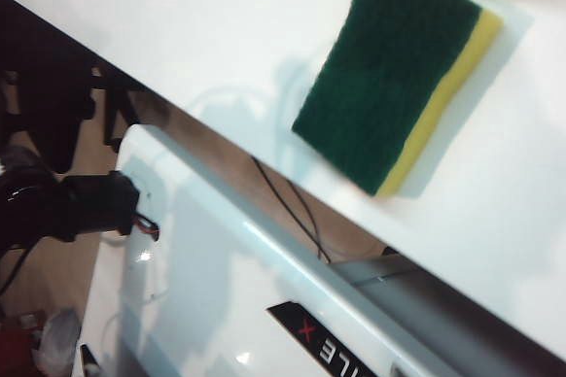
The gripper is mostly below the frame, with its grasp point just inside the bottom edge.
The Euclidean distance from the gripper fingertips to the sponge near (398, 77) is 17.3cm.
